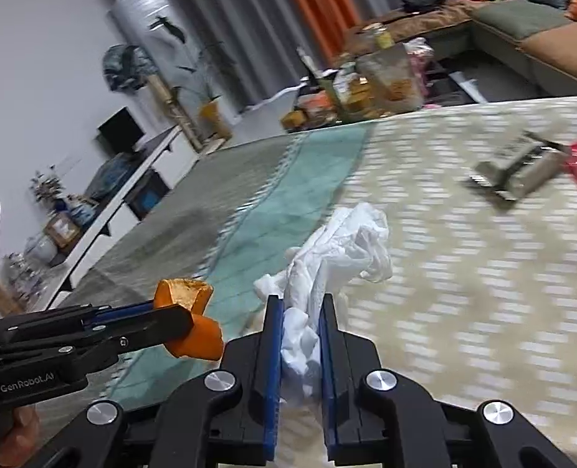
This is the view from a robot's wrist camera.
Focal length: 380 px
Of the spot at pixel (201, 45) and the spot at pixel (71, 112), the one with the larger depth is the spot at pixel (201, 45).
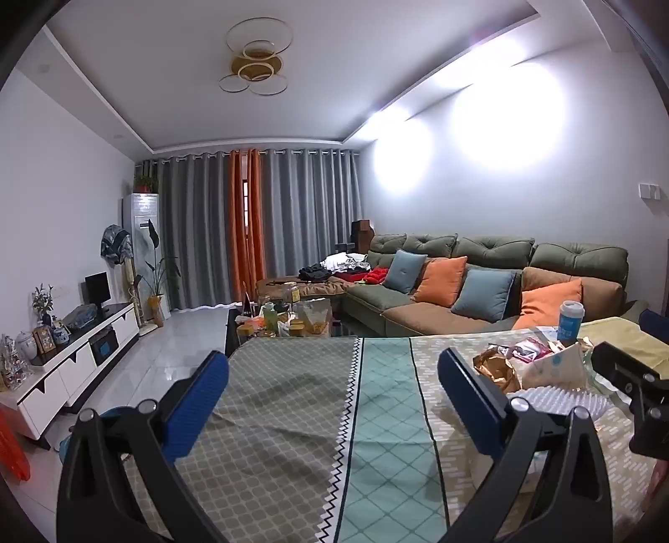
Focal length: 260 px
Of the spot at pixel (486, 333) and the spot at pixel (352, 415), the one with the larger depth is the spot at pixel (486, 333).
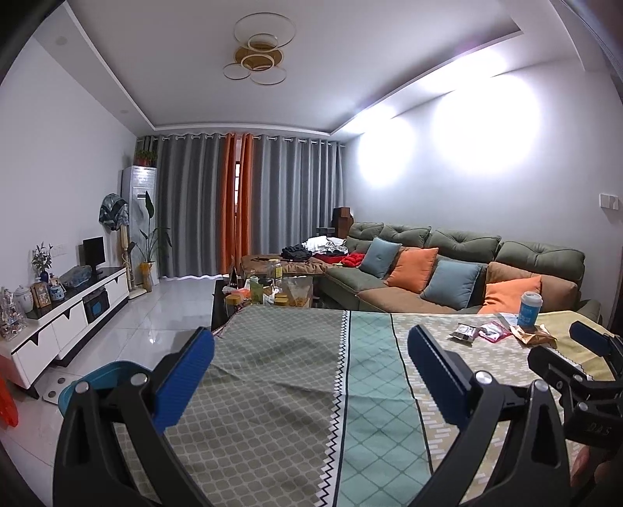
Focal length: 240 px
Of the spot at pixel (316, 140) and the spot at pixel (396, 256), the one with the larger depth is the spot at pixel (316, 140).
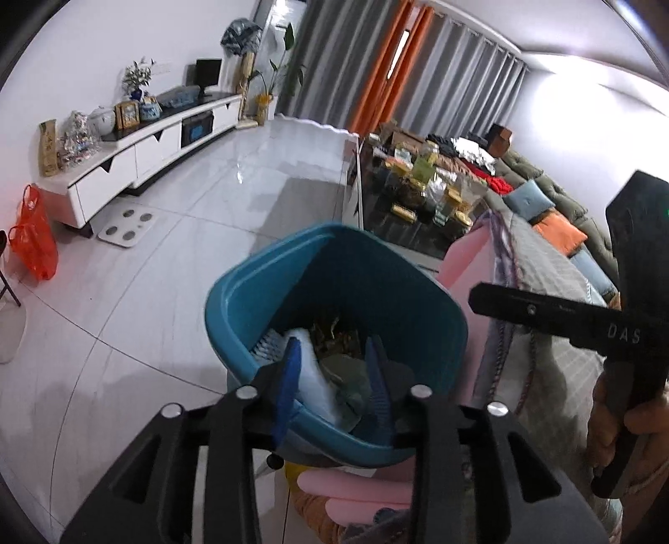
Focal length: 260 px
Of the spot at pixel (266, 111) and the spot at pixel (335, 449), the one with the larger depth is the spot at pixel (266, 111).
